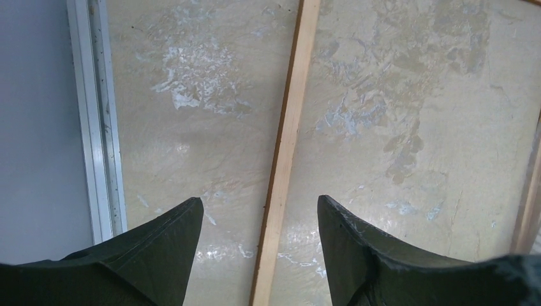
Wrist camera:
Checking: how far is the point at (30, 198) from the point at (293, 14) in centimeters? 27.0 centimetres
Is the camera more than 37 centimetres away from the point at (293, 14)? no
Figure out whether the point at (97, 97) or the point at (346, 241) is nearer the camera. the point at (346, 241)
